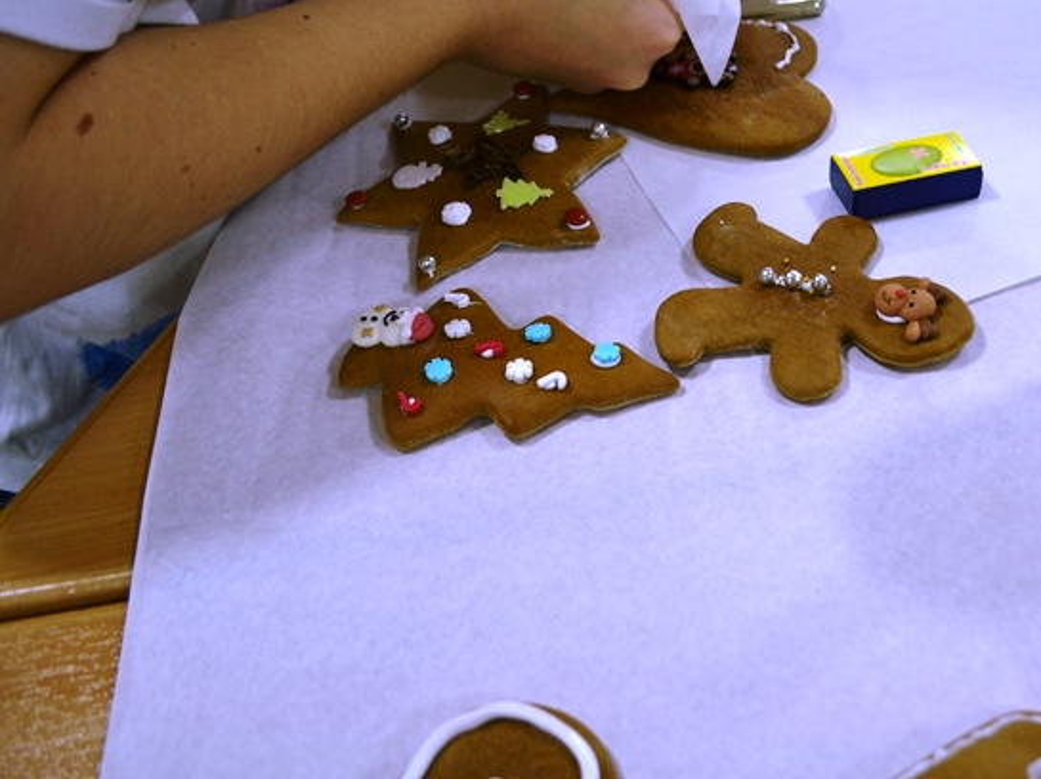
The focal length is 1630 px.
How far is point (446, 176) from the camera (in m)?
0.57
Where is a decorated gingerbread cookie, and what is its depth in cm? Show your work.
Location: (486, 371)
Endpoints: (340, 363), (677, 382)
Size in pixels = √((677 − 340)² + (382 − 363)²) = 338 px
True size ≈ 10.2 cm
Depth = focal length × true size / size in pixels = 1630 × 10.2 / 338 = 49.2 cm
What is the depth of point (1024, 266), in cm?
52.7
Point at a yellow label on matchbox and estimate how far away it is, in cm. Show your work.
Location: (906, 174)
Endpoints: (831, 186), (982, 165)
Size in pixels = √((982 − 831)² + (186 − 165)²) = 152 px
True size ≈ 5.1 cm
Depth = focal length × true size / size in pixels = 1630 × 5.1 / 152 = 54.7 cm
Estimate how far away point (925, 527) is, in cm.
44.9
